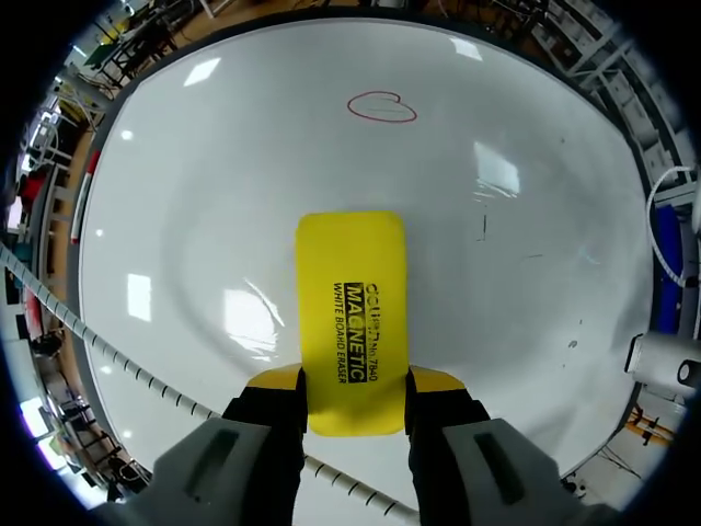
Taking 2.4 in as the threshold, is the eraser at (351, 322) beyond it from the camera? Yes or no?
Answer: yes
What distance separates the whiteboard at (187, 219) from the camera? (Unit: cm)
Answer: 13.1 cm
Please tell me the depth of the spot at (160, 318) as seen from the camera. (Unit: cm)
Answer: 12.9 cm
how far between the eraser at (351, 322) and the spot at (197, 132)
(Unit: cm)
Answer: 19.3 cm
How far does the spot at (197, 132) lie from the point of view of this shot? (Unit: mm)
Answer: 134 mm
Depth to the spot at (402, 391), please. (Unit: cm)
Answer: 8.9 cm
